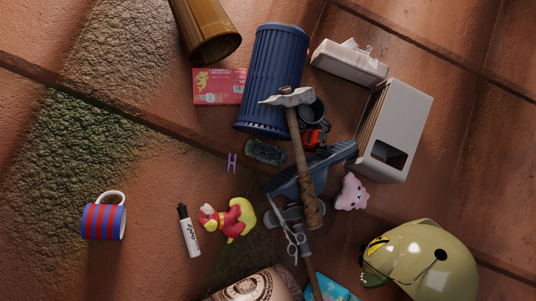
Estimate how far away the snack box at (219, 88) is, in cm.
93.3
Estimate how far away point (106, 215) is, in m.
0.79
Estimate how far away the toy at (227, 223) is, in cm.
88.5
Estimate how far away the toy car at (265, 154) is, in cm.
93.1
